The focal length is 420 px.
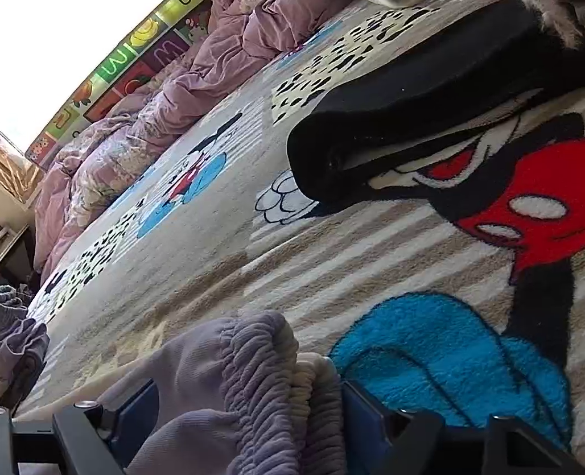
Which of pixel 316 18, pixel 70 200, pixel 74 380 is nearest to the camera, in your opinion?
pixel 74 380

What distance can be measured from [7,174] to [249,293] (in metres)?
1.962

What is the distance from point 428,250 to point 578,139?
0.310 feet

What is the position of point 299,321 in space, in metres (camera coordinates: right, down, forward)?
(0.003, 0.040, 0.204)

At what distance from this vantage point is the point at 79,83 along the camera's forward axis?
1574mm

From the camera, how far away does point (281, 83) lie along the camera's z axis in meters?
0.733

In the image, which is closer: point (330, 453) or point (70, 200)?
point (330, 453)

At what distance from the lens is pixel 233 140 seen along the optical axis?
2.032 feet

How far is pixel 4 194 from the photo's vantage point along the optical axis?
171.3cm

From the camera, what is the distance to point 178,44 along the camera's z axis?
1.447 m

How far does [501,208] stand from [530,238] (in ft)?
0.085

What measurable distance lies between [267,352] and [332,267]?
0.332ft

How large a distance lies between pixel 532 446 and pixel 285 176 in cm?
31.6

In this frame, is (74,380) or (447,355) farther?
(74,380)

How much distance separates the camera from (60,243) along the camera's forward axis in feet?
4.466

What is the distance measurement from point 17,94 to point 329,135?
190.9cm

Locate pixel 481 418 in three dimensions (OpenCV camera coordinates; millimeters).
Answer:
(57, 51, 108)

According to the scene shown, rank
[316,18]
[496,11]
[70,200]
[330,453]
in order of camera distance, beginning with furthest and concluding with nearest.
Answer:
[70,200]
[316,18]
[496,11]
[330,453]

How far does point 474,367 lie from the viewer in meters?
0.123

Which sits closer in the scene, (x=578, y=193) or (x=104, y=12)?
(x=578, y=193)

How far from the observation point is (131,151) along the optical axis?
128.2 cm

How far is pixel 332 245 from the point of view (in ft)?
0.774

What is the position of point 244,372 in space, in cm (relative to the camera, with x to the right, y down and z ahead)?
(-1.4, 4.0, 12.2)
